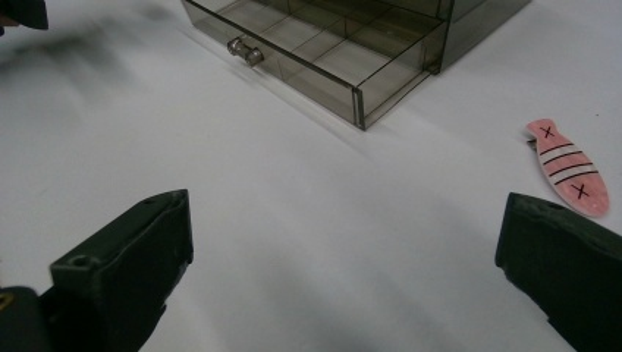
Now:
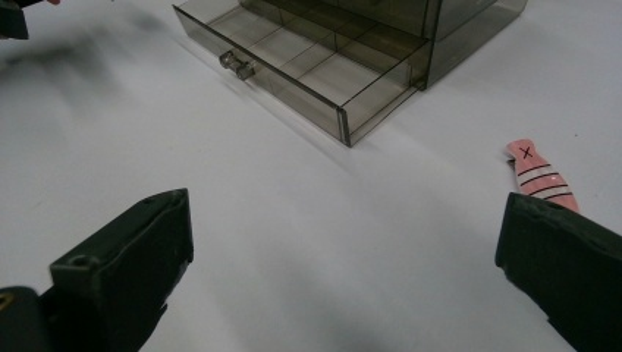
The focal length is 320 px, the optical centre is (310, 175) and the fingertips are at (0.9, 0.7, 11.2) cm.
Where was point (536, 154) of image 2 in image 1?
[558, 133]
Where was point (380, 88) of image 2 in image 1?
[393, 72]
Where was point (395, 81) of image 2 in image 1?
[408, 65]
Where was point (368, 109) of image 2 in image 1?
[381, 93]
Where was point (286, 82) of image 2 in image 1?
[299, 66]
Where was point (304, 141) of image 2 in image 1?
[316, 126]
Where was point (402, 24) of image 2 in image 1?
[416, 5]
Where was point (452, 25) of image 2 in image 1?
[466, 6]
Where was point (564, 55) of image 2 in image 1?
[578, 37]
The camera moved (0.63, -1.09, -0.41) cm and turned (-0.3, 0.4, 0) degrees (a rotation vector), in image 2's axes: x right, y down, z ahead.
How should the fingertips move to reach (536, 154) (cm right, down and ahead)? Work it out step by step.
In image 1: (558, 133)
Lens distortion: small
Without the rotation = (558, 133) rotated by (0.3, -0.4, 0) degrees = (555, 132)
Parallax in y = 132 - 154 = -22 px
Pixels from centre = 132 - 175 = -43 px
Depth = (focal length * move down - pixels from centre * move ahead) / parallax = (320 * (-1.09) - (-43) * (-0.41)) / (-22) = (-348.8 - 17.63) / (-22) = -366.43 / (-22) = 16.7 cm
Right of the camera = (x - centre x) * depth / focal length = (536 - 310) * 16.7 / 320 = 11.8 cm
Down from the camera = (y - centre y) * depth / focal length = (154 - 175) * 16.7 / 320 = -1.1 cm
From the fingertips = (right, down, depth) - fingertips = (11.8, -1.1, 16.7) - (0.9, 0.7, 11.2) = (10.9, -1.8, 5.5) cm
Would closing now pinch that exact spot? no
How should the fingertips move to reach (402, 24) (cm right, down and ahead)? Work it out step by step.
In image 1: (416, 5)
Lens distortion: small
Without the rotation = (416, 5) rotated by (0.3, -0.4, 0) degrees = (414, 3)
Parallax in y = 3 - 24 = -21 px
Pixels from centre = 3 - 175 = -172 px
Depth = (focal length * move down - pixels from centre * move ahead) / parallax = (320 * (-1.09) - (-172) * (-0.41)) / (-21) = (-348.8 - 70.52) / (-21) = -419.32 / (-21) = 20.0 cm
Right of the camera ≈ 5.8 cm
Down from the camera ≈ -9.6 cm
From the fingertips = (right, down, depth) - fingertips = (5.8, -9.6, 20.0) - (0.9, 0.7, 11.2) = (4.9, -10.3, 8.8) cm
Would closing now pinch that exact spot? no
